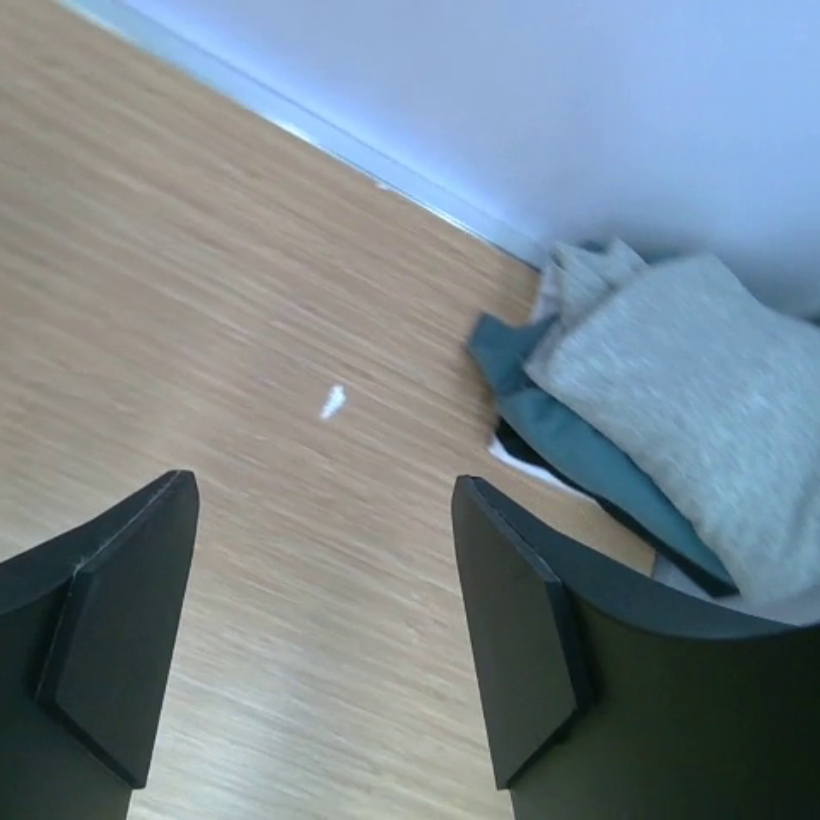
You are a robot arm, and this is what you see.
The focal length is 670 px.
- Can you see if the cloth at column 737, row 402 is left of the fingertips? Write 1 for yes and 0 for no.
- 0
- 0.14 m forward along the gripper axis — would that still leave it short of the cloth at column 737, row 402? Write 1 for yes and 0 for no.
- 1
